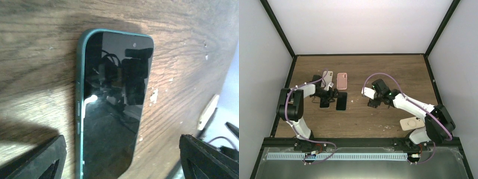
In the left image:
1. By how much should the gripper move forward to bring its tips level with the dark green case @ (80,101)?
~0.7 centimeters
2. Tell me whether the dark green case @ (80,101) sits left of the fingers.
yes
